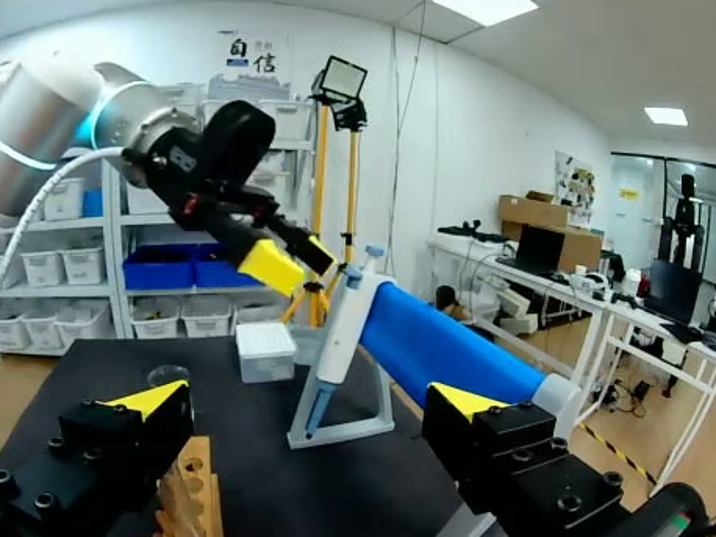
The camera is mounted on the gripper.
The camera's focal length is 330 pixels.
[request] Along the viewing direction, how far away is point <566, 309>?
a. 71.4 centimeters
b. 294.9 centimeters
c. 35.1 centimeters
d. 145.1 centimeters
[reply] b
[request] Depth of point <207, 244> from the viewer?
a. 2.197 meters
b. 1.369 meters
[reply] a
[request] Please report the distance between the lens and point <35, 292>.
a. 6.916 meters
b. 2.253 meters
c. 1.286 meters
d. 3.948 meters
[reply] c
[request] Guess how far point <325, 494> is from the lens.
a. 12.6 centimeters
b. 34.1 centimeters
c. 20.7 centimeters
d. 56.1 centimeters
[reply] b
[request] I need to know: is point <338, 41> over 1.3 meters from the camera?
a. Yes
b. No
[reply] a
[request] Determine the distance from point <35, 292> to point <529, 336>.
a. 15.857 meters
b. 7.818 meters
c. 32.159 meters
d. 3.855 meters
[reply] d
